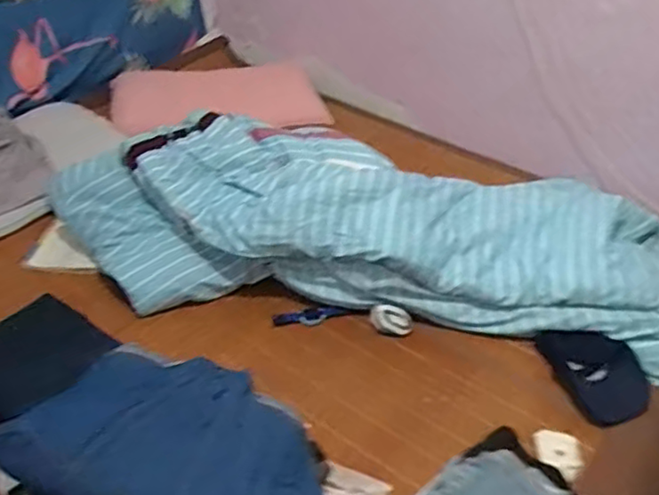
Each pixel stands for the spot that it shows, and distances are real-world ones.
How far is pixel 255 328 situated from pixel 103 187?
1.705 feet

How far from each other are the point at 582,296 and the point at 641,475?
0.369 meters

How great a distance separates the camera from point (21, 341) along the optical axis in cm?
118.5

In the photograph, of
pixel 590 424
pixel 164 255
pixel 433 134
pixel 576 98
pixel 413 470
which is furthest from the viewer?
pixel 433 134

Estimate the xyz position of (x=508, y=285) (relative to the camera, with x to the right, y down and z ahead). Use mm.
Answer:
(387, 82, 1344)

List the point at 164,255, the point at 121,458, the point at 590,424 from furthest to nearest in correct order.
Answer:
the point at 164,255 → the point at 590,424 → the point at 121,458

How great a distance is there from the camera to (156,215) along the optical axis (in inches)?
57.65

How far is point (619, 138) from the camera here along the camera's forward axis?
1.854 metres

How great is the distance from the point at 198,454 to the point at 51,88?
1728 millimetres

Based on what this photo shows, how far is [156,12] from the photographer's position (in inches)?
91.17

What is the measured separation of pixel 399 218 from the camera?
1331 mm

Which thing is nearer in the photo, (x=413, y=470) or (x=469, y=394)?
(x=413, y=470)

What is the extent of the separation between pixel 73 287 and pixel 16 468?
2.484 feet

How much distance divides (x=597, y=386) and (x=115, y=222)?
1.124m

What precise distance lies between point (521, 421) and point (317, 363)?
429 mm

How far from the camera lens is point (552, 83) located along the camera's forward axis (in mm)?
1949

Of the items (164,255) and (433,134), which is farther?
(433,134)

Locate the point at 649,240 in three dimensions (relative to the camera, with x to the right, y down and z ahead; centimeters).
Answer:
(79.8, -1.7, 153.8)

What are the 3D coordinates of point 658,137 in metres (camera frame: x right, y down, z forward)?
(0.938, -0.313, 1.759)

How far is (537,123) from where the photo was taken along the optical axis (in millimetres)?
2097

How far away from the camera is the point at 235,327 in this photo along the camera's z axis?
137.9 cm

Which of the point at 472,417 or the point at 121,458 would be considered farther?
the point at 472,417

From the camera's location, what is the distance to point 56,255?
1.635 metres
